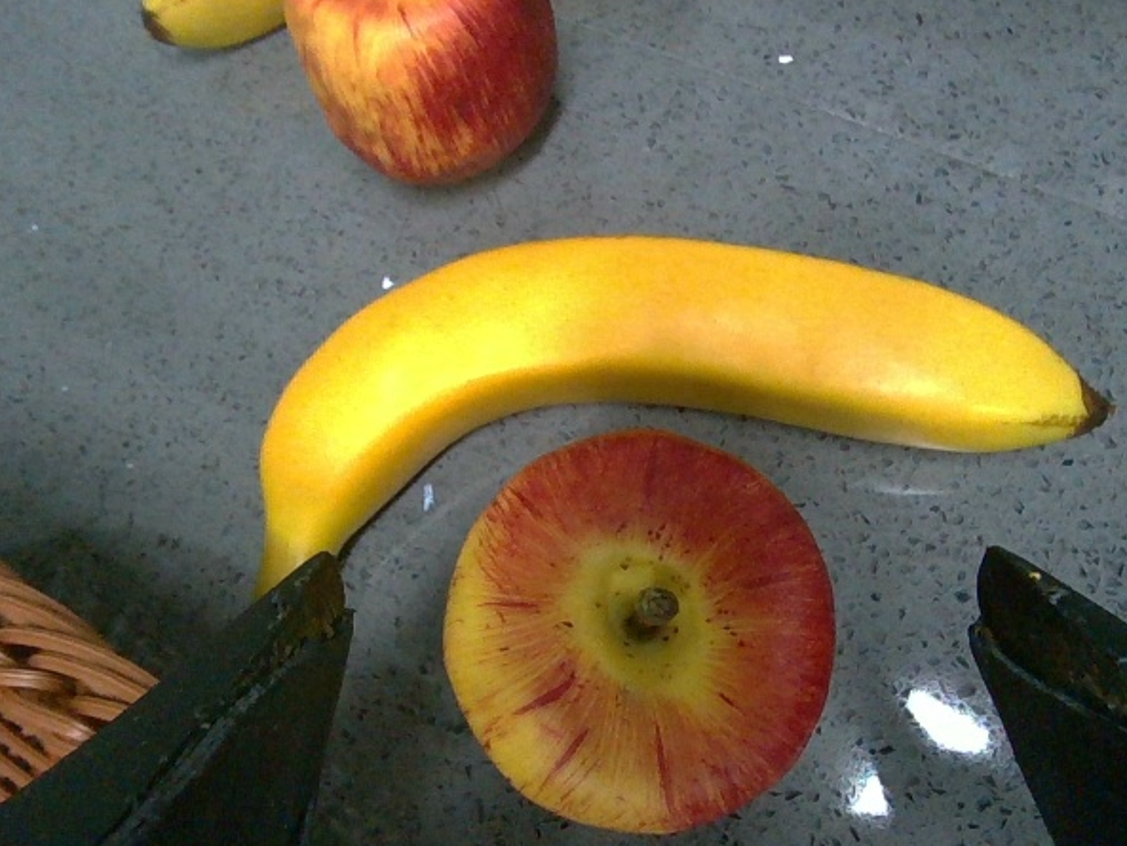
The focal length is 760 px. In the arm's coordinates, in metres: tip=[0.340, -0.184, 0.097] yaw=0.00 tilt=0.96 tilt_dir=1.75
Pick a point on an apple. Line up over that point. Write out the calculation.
Apple: at (641, 681)
Going straight down, the gripper lands at: (662, 587)
Error right in the image ~ -0.004 m
Error up in the image ~ -0.014 m
Image right, in the arm's axes = (cos(yaw), sin(yaw)) = (cos(0.00), sin(0.00)) = (1.000, 0.000)
Image up, in the arm's axes = (-sin(yaw), cos(yaw)) = (0.000, 1.000)
Move = error right * image right + error up * image up = -0.004 * (1.000, 0.000) + (-0.014) * (0.000, 1.000) = (-0.004, -0.014) m
New position = tip + move = (0.340, -0.184) + (-0.004, -0.014) = (0.336, -0.198) m
Distance to move = sqrt((-0.004)**2 + (-0.014)**2) = 0.015 m
Already lined up (within 0.02 m)? 0.015 < 0.02, so yes
